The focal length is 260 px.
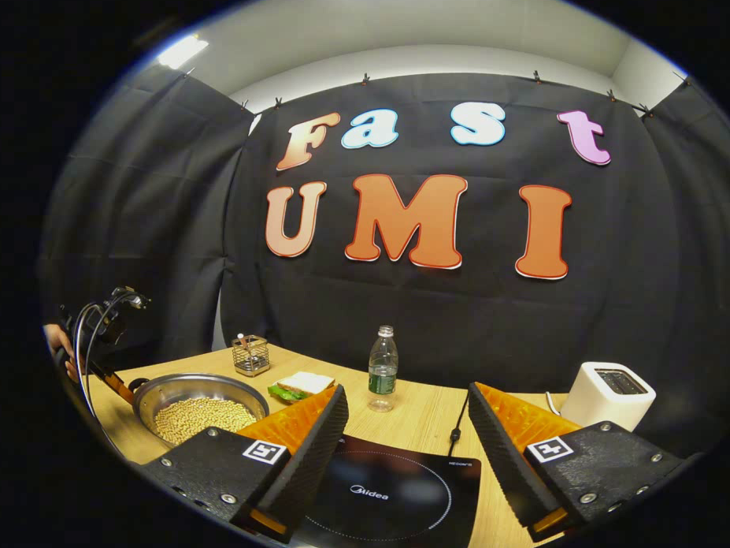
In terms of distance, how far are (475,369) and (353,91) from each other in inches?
53.31

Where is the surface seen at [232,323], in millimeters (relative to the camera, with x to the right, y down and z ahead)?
(-644, 260, 1068)

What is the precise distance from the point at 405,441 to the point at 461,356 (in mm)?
367

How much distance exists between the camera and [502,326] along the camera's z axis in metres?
0.63

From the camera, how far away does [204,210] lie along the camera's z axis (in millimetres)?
949

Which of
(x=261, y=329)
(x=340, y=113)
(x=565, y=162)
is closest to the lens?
(x=565, y=162)

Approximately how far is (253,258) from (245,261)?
0.178 ft

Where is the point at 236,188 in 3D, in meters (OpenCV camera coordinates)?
(-0.648, -0.465, 1.057)

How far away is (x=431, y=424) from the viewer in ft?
1.50

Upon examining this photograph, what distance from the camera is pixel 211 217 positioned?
0.98m

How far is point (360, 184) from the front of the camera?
78.0cm

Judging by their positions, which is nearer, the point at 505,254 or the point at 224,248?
the point at 505,254

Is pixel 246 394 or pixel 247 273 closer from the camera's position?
pixel 246 394

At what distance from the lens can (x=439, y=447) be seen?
14.48 inches

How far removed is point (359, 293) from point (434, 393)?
41.4cm

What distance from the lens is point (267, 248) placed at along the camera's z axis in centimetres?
96.7

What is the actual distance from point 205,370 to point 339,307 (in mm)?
516

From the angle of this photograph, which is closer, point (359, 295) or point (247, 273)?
point (359, 295)

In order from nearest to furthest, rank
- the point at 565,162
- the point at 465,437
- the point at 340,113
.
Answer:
the point at 465,437 → the point at 565,162 → the point at 340,113

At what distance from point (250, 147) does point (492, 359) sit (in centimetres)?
152.0

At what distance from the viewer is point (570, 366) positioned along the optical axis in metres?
0.53

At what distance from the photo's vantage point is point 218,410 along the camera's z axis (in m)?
0.39

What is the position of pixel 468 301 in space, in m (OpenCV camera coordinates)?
(0.291, 0.089, 0.665)
